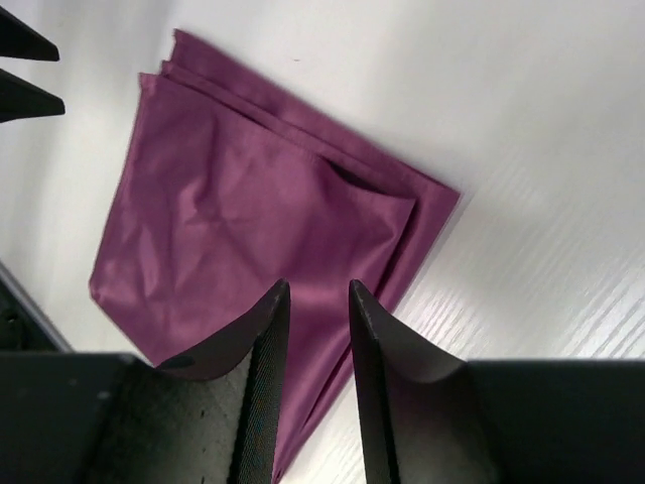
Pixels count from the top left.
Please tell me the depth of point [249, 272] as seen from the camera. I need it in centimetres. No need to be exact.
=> Around 28 centimetres.
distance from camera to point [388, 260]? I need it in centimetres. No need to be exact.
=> Around 23 centimetres.
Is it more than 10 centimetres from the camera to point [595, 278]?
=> Yes.
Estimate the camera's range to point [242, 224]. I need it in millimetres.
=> Around 278 millimetres.
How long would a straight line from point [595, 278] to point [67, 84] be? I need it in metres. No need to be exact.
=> Around 0.45 metres.
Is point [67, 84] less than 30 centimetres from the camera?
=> No.
